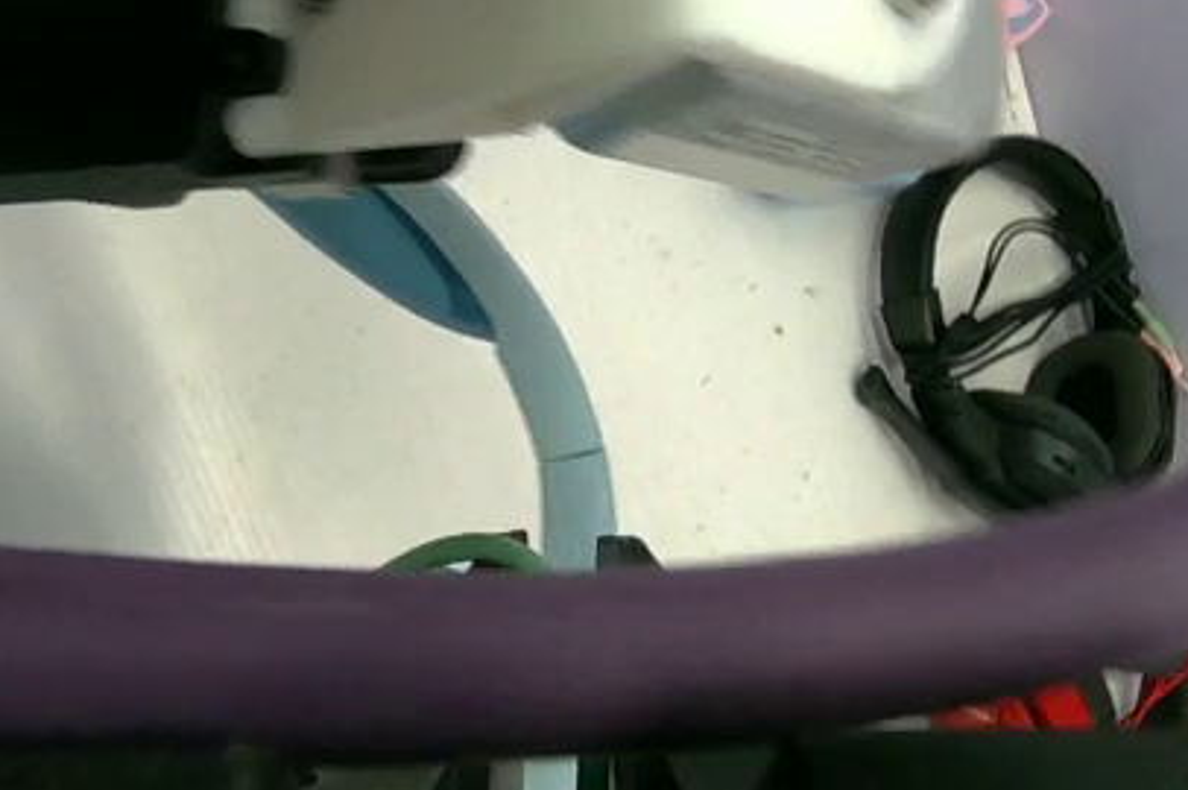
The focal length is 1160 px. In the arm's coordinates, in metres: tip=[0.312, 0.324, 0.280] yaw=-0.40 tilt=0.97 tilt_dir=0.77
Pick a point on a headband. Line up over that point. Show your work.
Headband: pixel (531, 343)
Where the gripper would land: (146, 463)
Error right in the picture ≈ 0.014 m
Error up in the picture ≈ 0.030 m
Picture right, in the arm's axes = (cos(yaw), sin(yaw)) = (cos(-0.40), sin(-0.40)) = (0.921, -0.389)
Picture up, in the arm's axes = (-sin(yaw), cos(yaw)) = (0.389, 0.921)
Move = error right · picture right + error up · picture up = 0.014 · (0.921, -0.389) + 0.030 · (0.389, 0.921) = (0.025, 0.022) m
Goal = tip + move = (0.312, 0.324) + (0.025, 0.022) = (0.337, 0.346) m
Length of the move = √(0.025² + 0.022²) = 0.033 m
Lined up before moving (within 0.02 m)? 0.033 ≥ 0.02, so no
